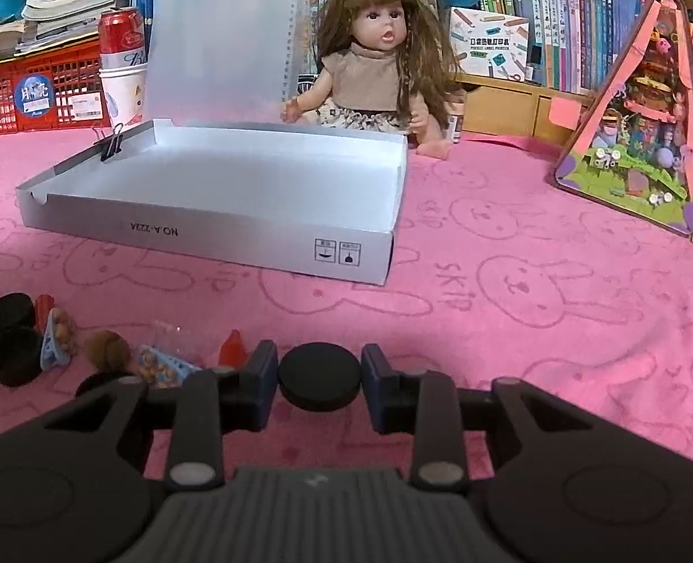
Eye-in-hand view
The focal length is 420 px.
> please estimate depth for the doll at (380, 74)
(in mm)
I'd say 472 millimeters.
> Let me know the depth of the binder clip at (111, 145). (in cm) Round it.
Around 37 centimeters.
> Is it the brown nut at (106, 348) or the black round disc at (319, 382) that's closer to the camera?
The black round disc is closer to the camera.
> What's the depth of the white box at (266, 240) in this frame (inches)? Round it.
Roughly 10 inches.
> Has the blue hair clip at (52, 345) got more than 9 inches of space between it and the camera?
No
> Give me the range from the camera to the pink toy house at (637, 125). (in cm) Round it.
I'd estimate 35 centimeters.
